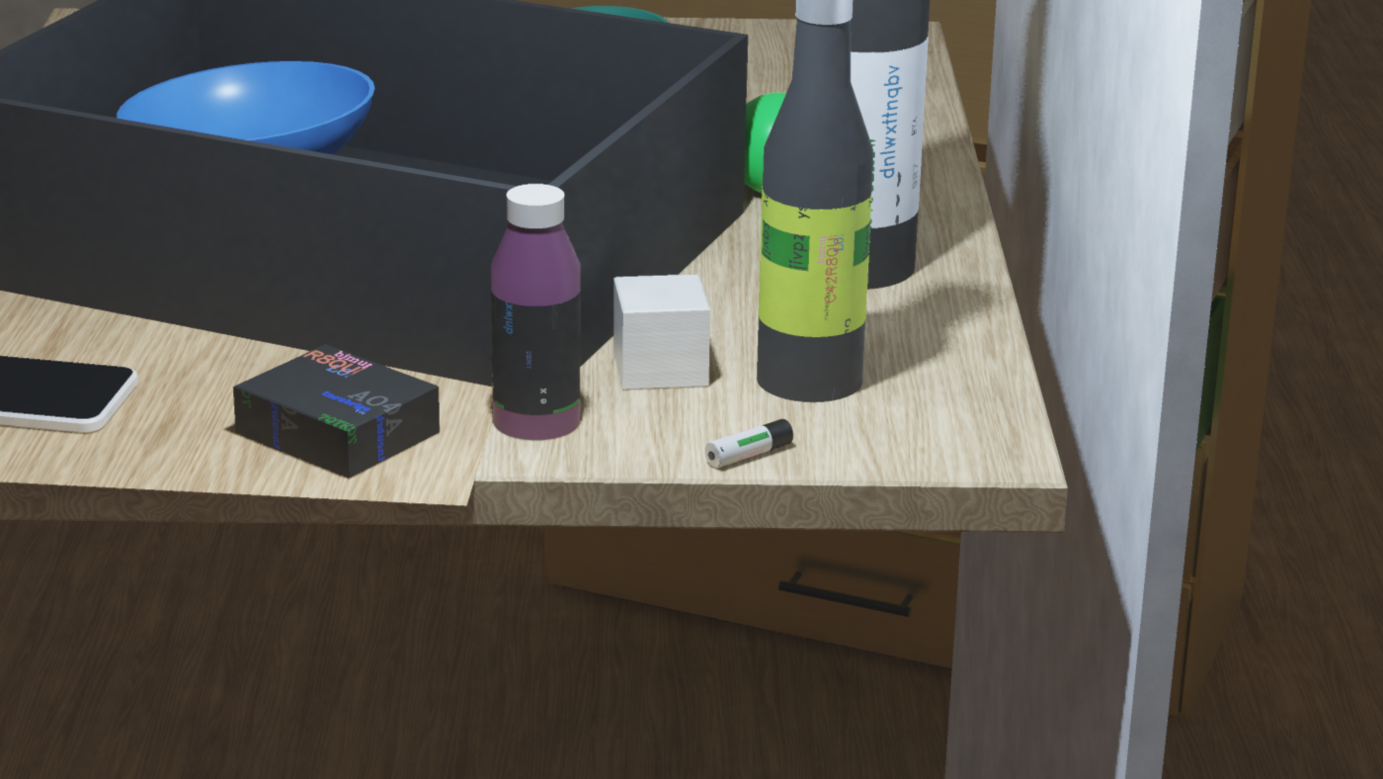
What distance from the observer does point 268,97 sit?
5.967 feet

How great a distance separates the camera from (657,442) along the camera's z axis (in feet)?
5.100

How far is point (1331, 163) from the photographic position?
4.524m

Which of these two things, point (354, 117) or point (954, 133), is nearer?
point (354, 117)

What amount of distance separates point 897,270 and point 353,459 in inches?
15.87

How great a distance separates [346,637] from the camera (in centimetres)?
315.5

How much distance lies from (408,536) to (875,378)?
1795 millimetres

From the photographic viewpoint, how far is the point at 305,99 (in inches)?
71.36

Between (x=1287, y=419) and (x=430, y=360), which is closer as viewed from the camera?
(x=430, y=360)

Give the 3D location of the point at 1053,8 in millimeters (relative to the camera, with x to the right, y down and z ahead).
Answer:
(239, -251, 1906)

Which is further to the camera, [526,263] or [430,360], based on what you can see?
[430,360]

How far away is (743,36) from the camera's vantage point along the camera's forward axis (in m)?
1.798

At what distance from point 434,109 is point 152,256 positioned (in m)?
0.295

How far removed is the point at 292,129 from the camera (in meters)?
1.805

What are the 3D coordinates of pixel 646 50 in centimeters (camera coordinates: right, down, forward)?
(-2.8, -21.4, 182.5)

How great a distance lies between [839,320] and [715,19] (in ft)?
2.215

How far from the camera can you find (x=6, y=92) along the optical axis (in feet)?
5.745
